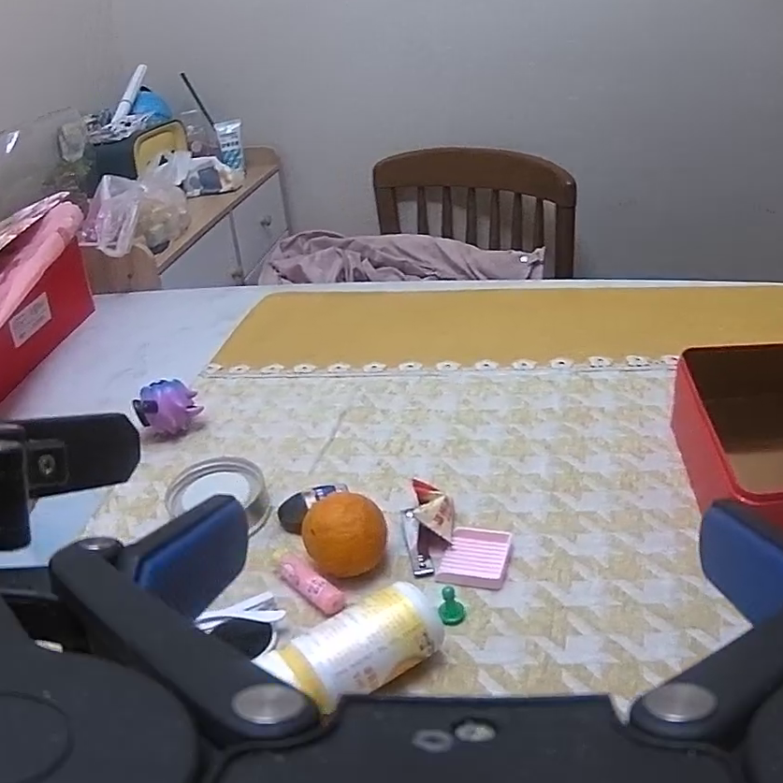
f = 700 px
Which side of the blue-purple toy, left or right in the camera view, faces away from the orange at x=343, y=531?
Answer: left
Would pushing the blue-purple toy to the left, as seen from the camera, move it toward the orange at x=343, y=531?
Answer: no
